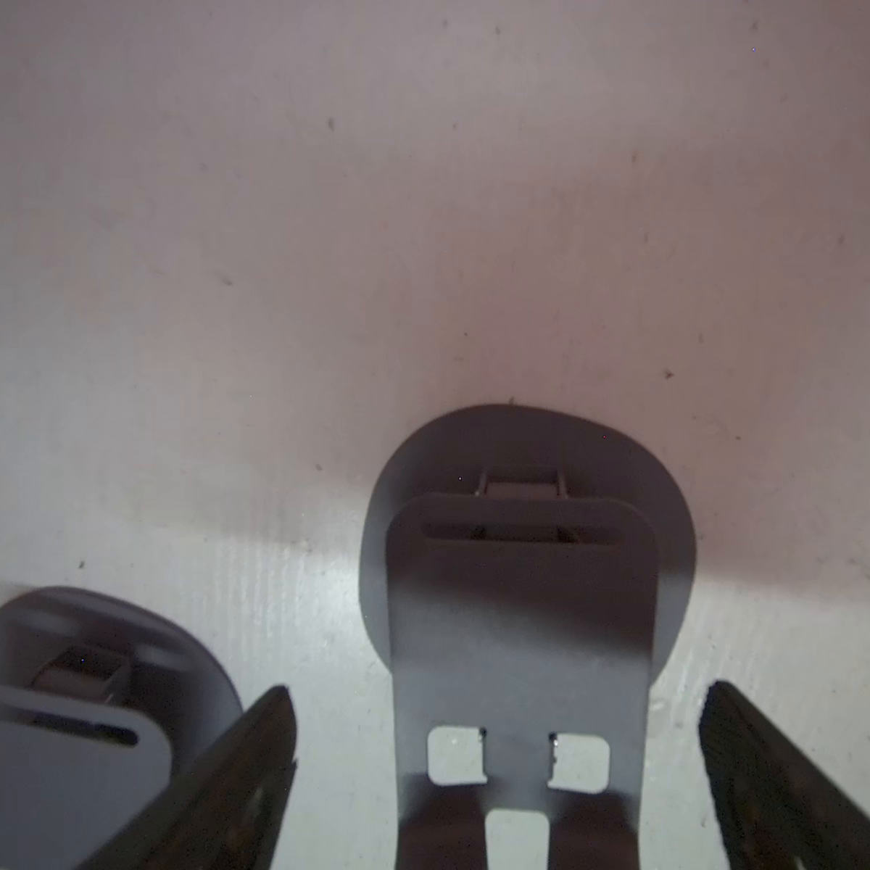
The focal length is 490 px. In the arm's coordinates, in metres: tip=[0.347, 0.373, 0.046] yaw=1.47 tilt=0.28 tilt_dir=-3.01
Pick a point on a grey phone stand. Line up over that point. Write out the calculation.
Grey phone stand: at (544, 657)
Where the gripper would land: (507, 712)
Error right in the image ~ 0.007 m
Error up in the image ~ 0.014 m
Image right, in the arm's axes = (cos(yaw), sin(yaw)) = (cos(1.47), sin(1.47)) = (0.101, 0.995)
Image up, in the arm's axes = (-sin(yaw), cos(yaw)) = (-0.995, 0.101)
Move = error right * image right + error up * image up = 0.007 * (0.101, 0.995) + 0.014 * (-0.995, 0.101) = (-0.013, 0.008) m
New position = tip + move = (0.347, 0.373) + (-0.013, 0.008) = (0.334, 0.381) m
Distance to move = sqrt((-0.013)**2 + 0.008**2) = 0.015 m
Lined up already (within 0.02 m)? 0.015 < 0.02, so yes
